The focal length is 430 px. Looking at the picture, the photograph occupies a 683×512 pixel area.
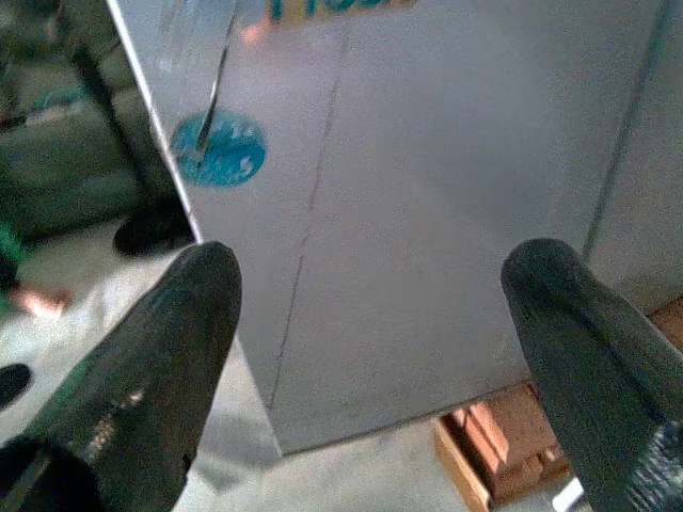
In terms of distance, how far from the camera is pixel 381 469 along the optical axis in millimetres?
816

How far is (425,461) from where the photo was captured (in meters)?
0.818

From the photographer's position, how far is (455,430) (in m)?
0.800

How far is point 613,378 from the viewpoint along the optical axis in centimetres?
6.6

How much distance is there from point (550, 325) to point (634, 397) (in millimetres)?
22

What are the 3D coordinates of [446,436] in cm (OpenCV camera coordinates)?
(19.9, 34.8, 79.9)

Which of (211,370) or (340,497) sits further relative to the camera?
(340,497)

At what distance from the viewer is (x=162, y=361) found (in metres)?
0.064

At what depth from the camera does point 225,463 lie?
2.810 feet

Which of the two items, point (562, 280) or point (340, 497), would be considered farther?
point (340, 497)

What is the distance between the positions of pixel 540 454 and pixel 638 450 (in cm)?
70.9

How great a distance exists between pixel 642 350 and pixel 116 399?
0.251 feet

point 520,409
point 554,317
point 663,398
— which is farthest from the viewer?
point 520,409

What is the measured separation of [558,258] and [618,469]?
0.040 meters

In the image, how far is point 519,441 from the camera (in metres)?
0.652

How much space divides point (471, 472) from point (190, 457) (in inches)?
31.24

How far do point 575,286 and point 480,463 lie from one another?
30.76 inches

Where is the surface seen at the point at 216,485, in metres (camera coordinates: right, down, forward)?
(-0.239, 0.455, 0.827)

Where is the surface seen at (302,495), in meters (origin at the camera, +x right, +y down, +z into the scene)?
(-0.069, 0.456, 0.796)

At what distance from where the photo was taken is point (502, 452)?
0.673 metres

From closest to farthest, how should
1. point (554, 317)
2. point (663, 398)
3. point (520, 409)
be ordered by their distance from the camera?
1. point (663, 398)
2. point (554, 317)
3. point (520, 409)

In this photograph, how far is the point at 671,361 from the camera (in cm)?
6.4

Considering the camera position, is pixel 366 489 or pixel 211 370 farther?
pixel 366 489
